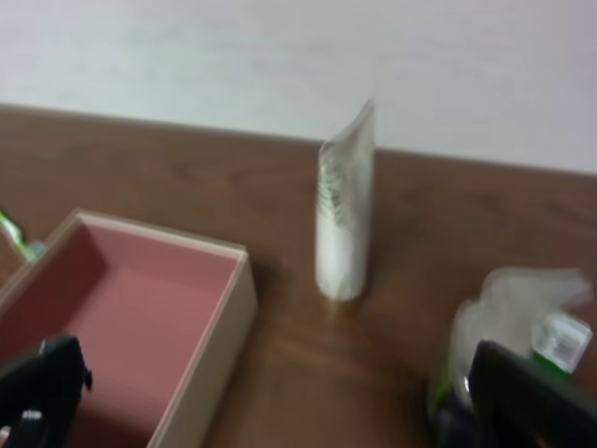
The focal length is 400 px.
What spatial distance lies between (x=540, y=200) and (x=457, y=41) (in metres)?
0.218

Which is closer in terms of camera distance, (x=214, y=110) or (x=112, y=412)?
(x=112, y=412)

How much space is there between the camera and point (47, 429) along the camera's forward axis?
8.0 cm

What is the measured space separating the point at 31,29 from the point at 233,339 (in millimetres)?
592

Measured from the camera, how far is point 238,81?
0.572m

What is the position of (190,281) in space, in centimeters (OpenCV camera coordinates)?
(-11.4, 6.1, 42.0)

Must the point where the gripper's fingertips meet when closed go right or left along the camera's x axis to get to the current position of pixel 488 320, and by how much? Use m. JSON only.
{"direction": "right", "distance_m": 0.120}

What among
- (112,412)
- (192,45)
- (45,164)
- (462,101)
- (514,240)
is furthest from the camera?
(45,164)

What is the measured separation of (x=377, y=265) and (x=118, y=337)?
282 mm

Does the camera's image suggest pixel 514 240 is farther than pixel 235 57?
No

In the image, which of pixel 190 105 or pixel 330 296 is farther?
pixel 190 105

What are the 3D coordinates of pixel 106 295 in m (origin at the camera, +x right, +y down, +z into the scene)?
(-0.211, 0.079, 0.429)

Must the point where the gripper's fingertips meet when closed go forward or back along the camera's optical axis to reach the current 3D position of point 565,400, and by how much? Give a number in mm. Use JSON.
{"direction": "back", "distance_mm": 25}

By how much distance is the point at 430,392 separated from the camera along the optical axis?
1.106 ft

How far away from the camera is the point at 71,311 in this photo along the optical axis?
399 mm

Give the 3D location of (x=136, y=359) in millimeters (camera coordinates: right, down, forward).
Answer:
(-157, 130, 379)

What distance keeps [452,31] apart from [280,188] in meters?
0.271

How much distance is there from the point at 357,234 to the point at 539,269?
0.235 m

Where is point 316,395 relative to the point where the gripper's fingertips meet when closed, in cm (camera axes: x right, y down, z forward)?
(2.2, 11.6, 26.1)

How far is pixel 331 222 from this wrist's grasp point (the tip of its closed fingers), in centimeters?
22.7

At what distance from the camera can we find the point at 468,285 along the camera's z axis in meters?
0.431

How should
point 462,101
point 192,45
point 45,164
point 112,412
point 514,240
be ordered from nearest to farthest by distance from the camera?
point 112,412 < point 514,240 < point 462,101 < point 192,45 < point 45,164

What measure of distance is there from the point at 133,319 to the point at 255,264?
14.2 centimetres

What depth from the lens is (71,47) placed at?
23.67 inches

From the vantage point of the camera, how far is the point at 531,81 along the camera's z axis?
47.7 cm

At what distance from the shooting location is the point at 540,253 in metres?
0.458

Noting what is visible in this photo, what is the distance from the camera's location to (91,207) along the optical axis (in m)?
0.528
